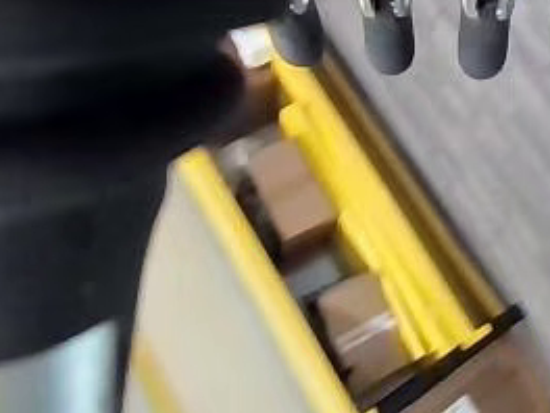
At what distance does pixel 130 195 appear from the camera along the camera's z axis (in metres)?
0.072

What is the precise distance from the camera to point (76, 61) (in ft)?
0.191

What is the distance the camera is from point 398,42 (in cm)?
19.3

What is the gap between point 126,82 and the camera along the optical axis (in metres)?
0.063

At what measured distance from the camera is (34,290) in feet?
0.271

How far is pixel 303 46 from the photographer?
0.634 feet
